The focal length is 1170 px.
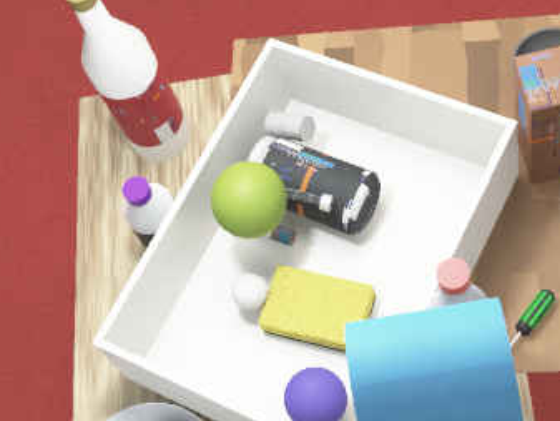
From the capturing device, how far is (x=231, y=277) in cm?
134.2

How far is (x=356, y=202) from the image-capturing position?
127.4cm

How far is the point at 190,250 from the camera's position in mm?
1324

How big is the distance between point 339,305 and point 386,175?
0.589 feet

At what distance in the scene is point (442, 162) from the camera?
1.354 m

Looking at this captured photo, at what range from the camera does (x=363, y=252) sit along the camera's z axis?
4.343 ft

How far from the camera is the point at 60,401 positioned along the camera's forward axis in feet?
6.808

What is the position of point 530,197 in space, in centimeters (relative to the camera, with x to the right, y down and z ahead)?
(28.3, -1.5, 131.7)

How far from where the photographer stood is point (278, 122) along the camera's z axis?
4.397 ft

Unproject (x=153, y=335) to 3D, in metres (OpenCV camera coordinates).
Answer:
(-0.142, 0.140, 1.317)

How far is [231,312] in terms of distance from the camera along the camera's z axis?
1323mm

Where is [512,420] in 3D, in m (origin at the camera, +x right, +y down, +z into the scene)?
(0.150, 0.135, 0.753)

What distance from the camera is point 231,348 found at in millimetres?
1303
